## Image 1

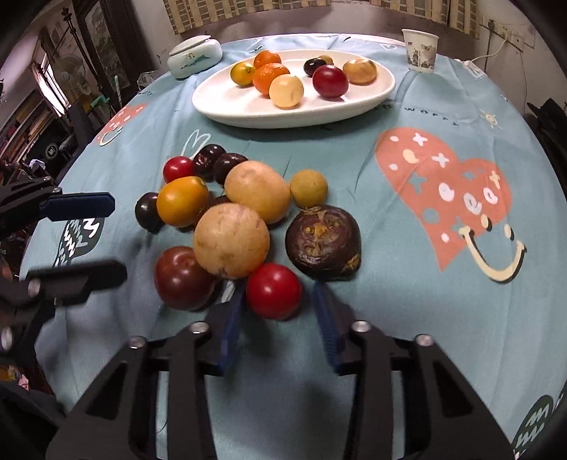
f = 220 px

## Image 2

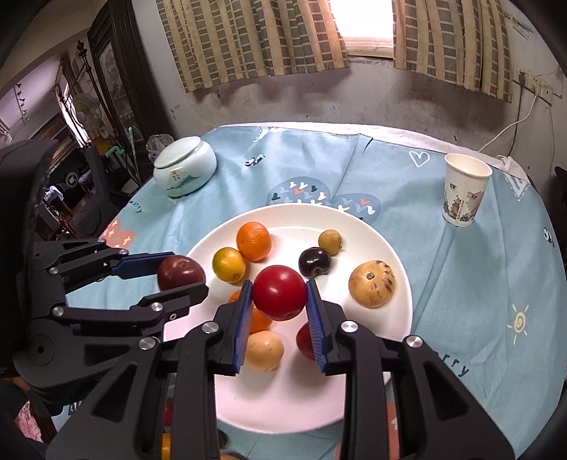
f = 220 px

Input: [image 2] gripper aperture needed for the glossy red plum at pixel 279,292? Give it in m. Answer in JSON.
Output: {"estimate_m": 0.027}
